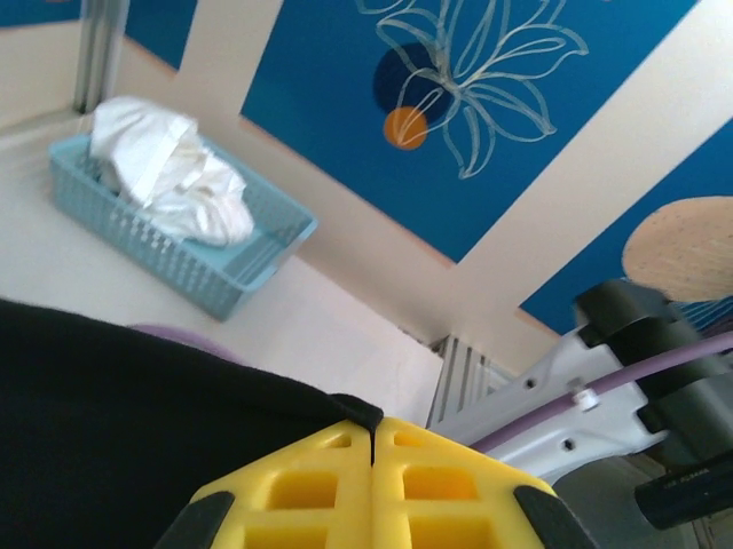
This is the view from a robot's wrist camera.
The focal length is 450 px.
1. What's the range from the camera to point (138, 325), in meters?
0.514 m
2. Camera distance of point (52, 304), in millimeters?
486 mm
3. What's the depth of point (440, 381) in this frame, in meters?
0.712 m
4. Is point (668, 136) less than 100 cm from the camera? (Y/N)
Y
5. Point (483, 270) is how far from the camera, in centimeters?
71.7 cm
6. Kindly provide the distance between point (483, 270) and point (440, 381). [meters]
0.189 m
